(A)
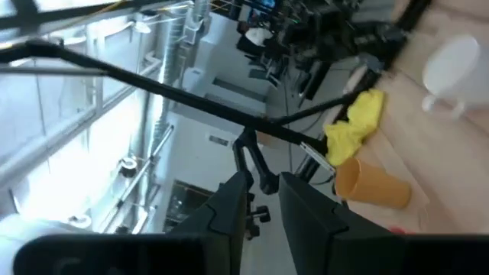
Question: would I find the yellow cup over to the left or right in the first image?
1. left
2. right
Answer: 2.

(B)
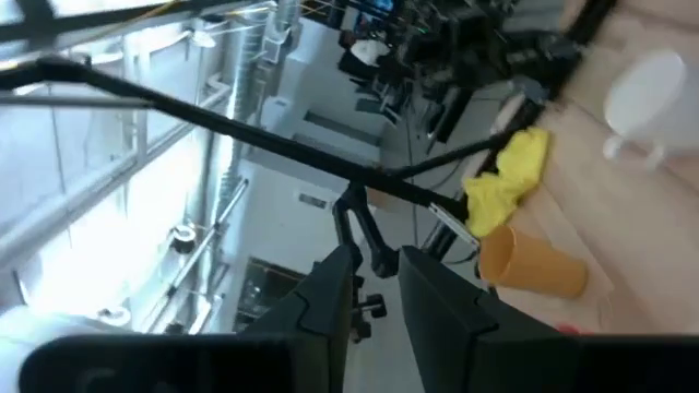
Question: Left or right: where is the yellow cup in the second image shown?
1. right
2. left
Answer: 1.

